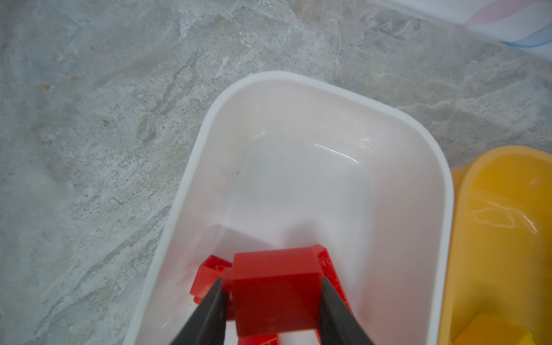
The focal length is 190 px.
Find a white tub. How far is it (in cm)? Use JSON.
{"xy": [313, 166], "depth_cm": 18.1}
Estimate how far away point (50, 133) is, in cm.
17.4
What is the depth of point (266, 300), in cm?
8.0
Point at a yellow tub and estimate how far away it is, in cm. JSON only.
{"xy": [499, 274], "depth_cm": 18.2}
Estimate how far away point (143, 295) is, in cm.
10.2
